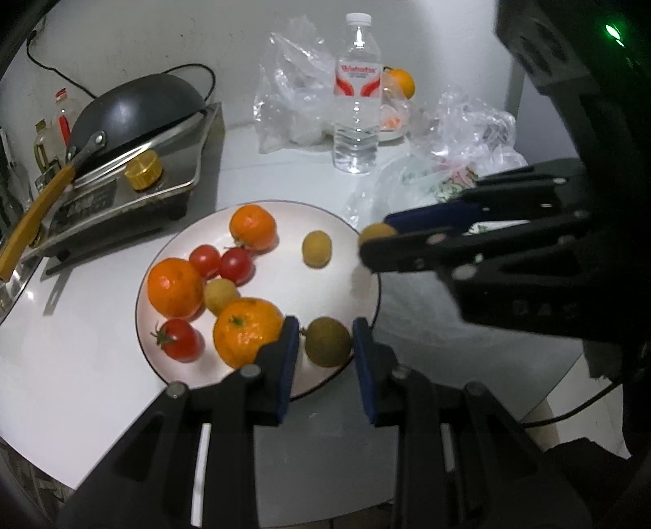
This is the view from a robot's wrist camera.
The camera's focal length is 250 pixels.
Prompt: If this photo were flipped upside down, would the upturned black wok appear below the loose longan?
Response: yes

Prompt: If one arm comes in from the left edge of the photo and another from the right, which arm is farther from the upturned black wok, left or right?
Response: right

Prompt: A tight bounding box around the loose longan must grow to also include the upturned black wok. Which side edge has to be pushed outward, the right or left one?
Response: left

